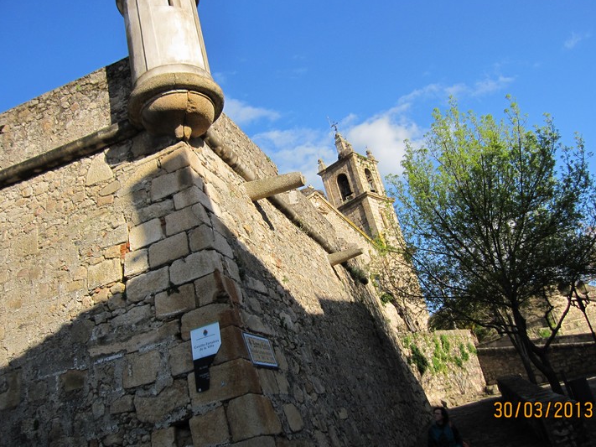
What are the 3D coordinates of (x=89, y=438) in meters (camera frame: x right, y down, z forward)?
(-1.79, 1.84, 4.48)

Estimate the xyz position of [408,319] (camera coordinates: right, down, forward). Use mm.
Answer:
(3853, 3358, 18204)

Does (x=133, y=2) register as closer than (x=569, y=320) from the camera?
Yes

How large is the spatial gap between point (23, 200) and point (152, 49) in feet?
7.71

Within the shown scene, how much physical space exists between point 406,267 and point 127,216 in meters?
8.56

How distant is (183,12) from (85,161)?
6.68 ft

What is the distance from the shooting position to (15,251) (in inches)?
232

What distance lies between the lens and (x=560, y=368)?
17.9 m

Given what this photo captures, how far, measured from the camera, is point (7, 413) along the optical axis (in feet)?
16.2

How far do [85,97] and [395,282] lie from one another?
9.50 meters

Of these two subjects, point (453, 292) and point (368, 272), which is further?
point (368, 272)

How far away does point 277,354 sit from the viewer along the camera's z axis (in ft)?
17.0

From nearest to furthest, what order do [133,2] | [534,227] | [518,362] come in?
1. [133,2]
2. [534,227]
3. [518,362]

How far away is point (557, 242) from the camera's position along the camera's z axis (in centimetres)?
1068

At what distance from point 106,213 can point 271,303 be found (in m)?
2.01

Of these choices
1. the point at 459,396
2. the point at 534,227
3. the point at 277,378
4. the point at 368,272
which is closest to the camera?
the point at 277,378

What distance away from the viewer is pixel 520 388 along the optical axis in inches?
339

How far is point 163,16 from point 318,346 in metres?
4.43

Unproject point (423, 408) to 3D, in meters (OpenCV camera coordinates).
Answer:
(2.94, 4.31, 12.20)

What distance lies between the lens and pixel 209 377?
14.0 ft

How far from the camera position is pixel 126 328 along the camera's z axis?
4795mm

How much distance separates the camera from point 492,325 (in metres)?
12.3

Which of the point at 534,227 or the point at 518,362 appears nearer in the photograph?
the point at 534,227
